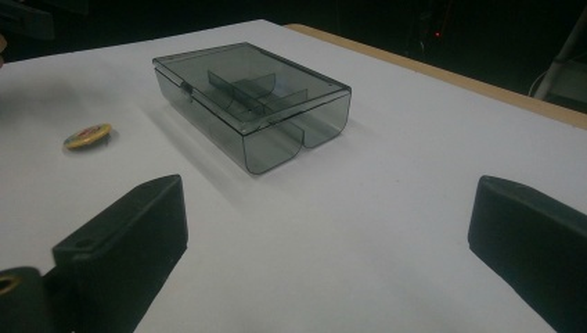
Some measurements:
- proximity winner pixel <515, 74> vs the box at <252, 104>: the box at <252, 104>
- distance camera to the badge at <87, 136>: 0.29 m
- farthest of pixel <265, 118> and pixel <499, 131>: pixel <499, 131>
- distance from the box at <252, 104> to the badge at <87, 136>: 0.16 m
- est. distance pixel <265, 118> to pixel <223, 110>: 0.04 m
